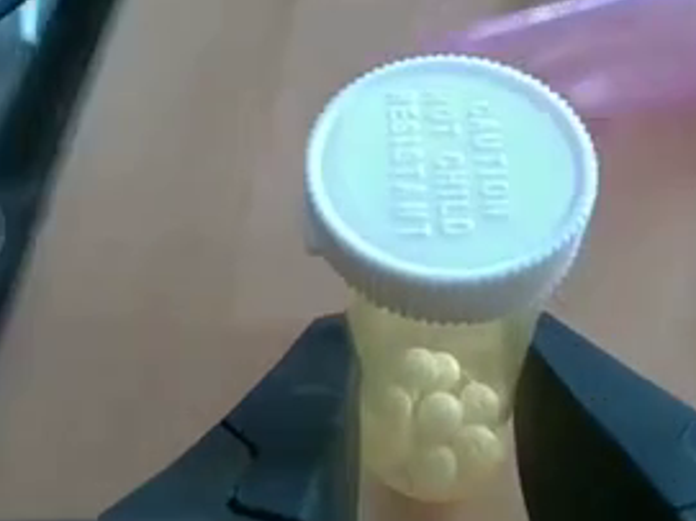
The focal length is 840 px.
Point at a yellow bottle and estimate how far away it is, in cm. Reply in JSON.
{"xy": [450, 157], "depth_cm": 7.6}
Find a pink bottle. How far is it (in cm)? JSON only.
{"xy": [679, 39], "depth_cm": 14.9}
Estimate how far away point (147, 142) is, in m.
0.189
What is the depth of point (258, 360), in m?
0.150
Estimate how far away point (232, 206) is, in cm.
17.2
